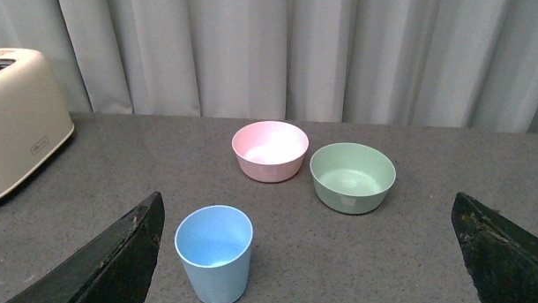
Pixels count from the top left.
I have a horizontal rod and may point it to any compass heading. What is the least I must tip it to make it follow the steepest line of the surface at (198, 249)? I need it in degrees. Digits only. 78
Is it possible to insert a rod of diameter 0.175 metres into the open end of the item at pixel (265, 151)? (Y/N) N.
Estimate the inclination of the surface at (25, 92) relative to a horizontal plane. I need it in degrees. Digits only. 88
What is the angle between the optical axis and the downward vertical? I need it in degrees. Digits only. 55
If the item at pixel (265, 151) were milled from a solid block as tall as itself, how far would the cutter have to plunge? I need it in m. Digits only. 0.044
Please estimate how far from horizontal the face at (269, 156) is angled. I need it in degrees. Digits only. 12
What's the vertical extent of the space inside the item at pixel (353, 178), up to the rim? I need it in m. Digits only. 0.043
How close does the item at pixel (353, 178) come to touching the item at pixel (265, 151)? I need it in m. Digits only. 0.012
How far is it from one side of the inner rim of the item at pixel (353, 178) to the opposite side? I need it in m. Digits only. 0.109
